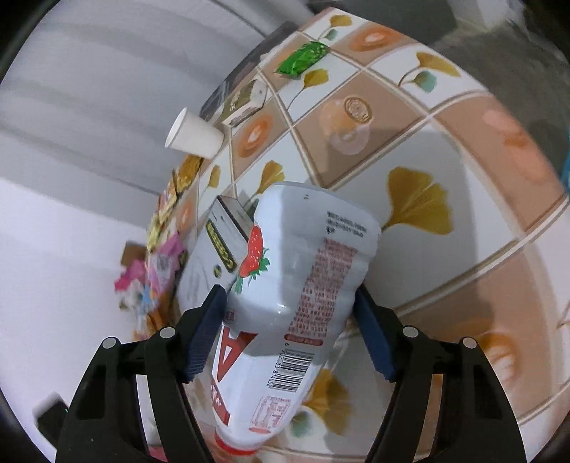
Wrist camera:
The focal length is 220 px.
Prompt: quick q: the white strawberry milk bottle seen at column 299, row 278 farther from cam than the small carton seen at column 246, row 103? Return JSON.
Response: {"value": false}

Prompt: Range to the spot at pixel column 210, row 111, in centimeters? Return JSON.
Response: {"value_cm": 64.4}

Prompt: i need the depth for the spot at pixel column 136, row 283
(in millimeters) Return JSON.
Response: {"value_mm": 1007}

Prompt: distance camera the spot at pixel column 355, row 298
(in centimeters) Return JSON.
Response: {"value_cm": 9.7}

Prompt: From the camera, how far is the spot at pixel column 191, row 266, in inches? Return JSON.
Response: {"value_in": 8.1}

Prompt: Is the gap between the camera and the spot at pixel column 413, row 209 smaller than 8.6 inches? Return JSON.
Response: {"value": true}

